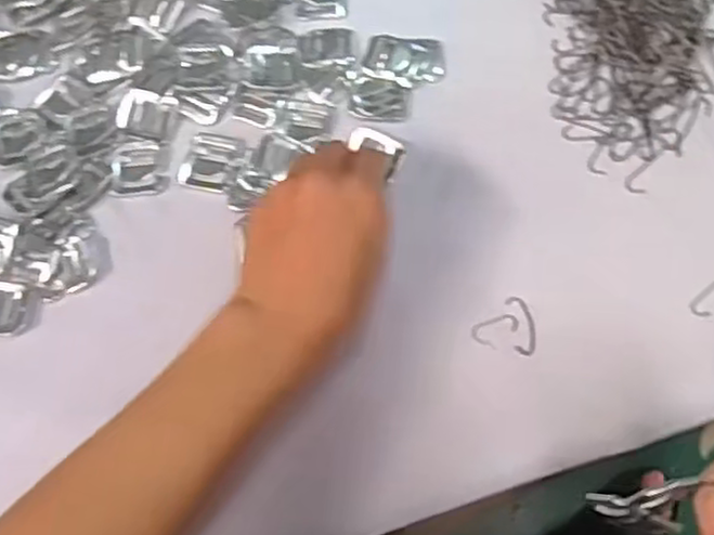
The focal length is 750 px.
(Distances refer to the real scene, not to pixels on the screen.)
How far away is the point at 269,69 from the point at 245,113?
0.107 feet

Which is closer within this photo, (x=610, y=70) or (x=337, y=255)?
(x=337, y=255)

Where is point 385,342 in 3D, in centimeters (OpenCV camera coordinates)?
(1.6, 4.1, 41.0)

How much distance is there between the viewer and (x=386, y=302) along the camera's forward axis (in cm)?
41.6

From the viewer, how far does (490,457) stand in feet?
1.284

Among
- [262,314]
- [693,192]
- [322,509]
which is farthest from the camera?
[693,192]

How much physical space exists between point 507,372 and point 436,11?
24.1 centimetres

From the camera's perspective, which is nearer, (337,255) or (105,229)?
(337,255)

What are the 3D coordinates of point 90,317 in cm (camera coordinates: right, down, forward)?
(-14.6, 2.8, 42.8)

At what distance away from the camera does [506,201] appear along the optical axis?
1.428 ft

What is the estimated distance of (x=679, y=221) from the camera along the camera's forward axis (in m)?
0.426

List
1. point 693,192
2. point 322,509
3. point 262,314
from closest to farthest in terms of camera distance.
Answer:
1. point 262,314
2. point 322,509
3. point 693,192

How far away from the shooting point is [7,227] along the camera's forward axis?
44.1cm

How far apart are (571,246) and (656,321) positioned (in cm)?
6.3

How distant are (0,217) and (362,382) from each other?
227 millimetres

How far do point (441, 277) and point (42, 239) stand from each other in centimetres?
22.6

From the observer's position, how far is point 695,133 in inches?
17.48

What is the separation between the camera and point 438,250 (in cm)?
42.7

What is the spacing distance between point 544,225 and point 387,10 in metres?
0.179

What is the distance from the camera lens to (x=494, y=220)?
432mm

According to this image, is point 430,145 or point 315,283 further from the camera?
point 430,145

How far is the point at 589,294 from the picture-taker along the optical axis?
41.5 cm

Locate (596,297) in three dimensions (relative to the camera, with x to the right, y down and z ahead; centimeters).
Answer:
(13.5, 1.7, 41.4)
